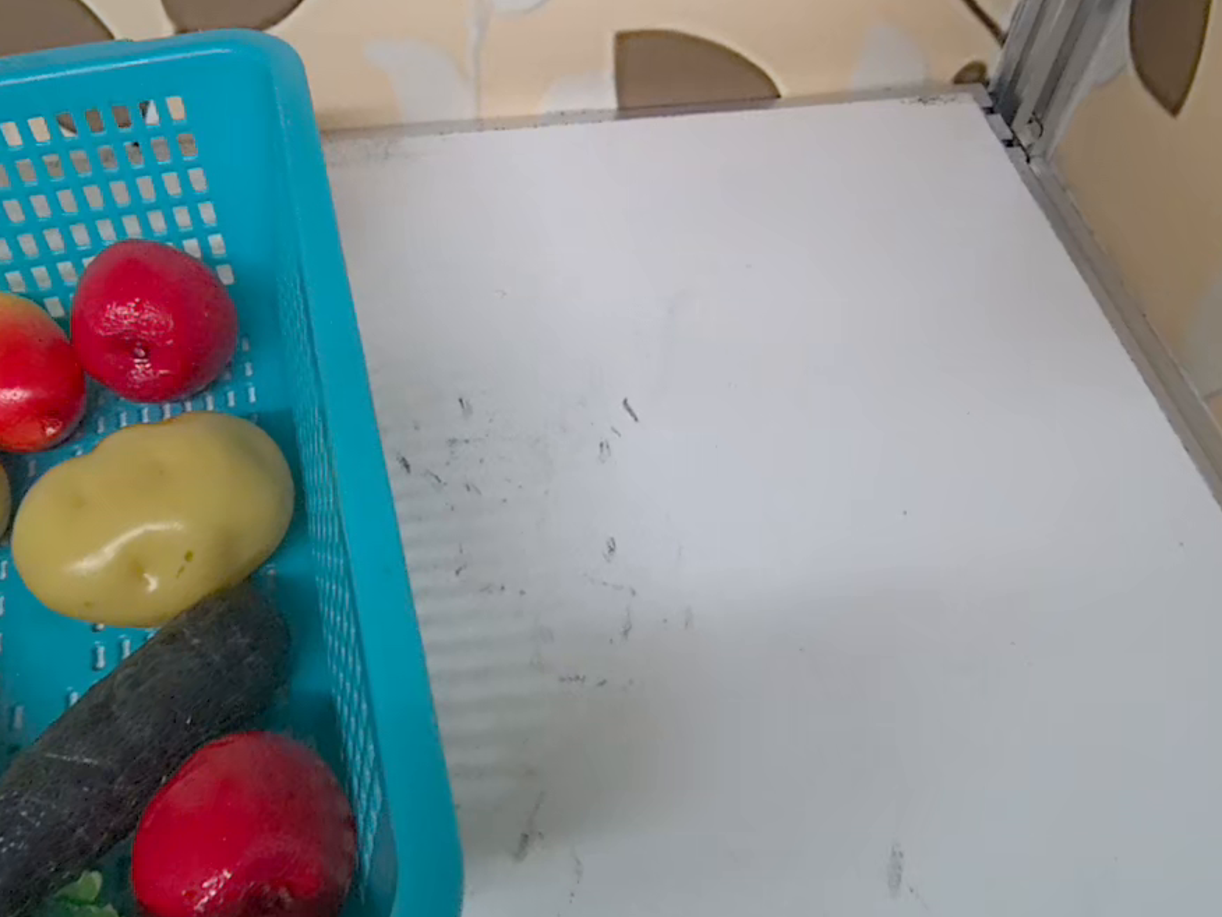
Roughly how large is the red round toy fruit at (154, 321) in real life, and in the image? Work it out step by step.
True span ≈ 5.6 cm
Opposite edges: (119, 393), (187, 256)
Span in pixels = √((187 − 119)² + (393 − 256)²) = 153 px
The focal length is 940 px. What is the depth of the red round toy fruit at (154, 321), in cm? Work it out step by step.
Distance from the camera = focal length × true span ÷ span in pixels = 940 × 5.6 ÷ 153 = 34.4 cm
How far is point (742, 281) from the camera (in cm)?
44.2
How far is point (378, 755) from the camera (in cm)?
21.3
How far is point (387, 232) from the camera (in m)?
0.465
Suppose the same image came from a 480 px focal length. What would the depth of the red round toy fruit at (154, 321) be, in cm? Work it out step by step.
Distance from the camera = focal length × true span ÷ span in pixels = 480 × 5.6 ÷ 153 = 17.6 cm
